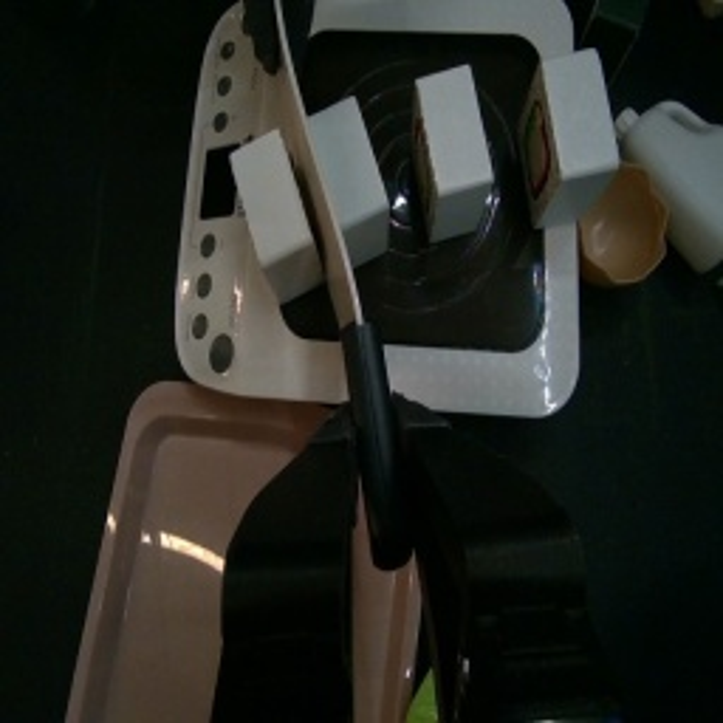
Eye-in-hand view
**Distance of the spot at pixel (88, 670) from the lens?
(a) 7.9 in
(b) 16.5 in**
a

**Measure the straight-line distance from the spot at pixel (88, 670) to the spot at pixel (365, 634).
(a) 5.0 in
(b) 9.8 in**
a

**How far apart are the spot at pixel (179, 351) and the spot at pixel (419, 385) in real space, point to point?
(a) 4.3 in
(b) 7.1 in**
a

